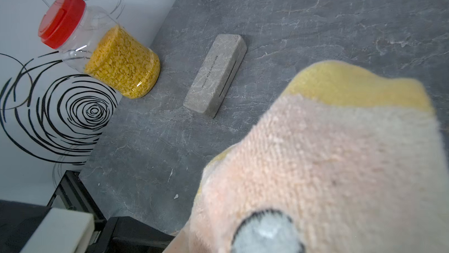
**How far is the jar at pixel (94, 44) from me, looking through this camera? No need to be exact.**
~38 cm

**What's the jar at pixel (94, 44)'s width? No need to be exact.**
~13 cm

